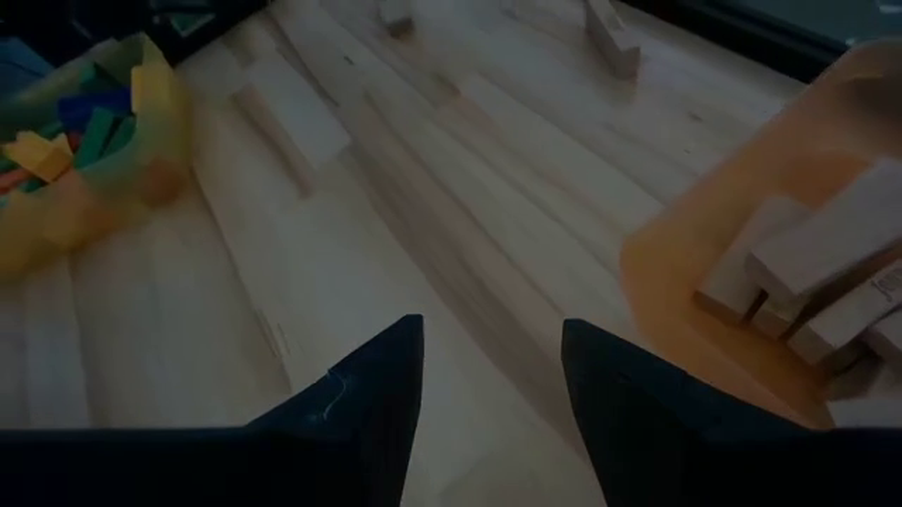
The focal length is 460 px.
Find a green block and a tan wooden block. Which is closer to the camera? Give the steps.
Green block: at (104, 119), depth ~ 41.4 cm
Tan wooden block: at (806, 258), depth ~ 19.6 cm
Compare the depths: 19.6 < 41.4
Closer: tan wooden block
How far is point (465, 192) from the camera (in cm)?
33.1
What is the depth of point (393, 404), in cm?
7.7
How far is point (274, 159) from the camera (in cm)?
40.8
